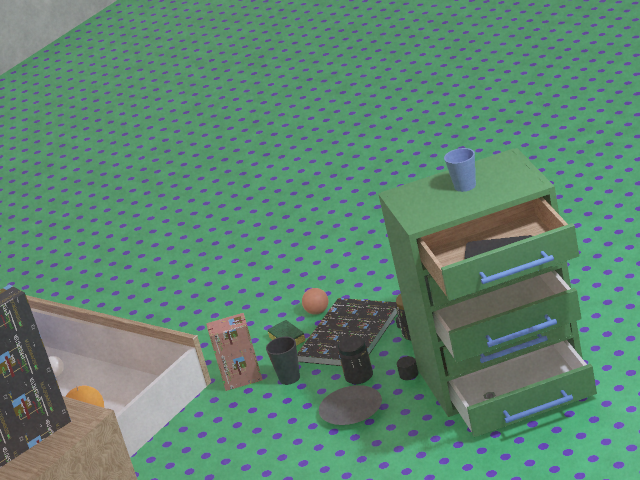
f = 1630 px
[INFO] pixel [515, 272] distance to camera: 10.7 ft
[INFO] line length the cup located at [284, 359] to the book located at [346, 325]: 0.8 ft
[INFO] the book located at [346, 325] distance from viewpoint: 13.1 ft
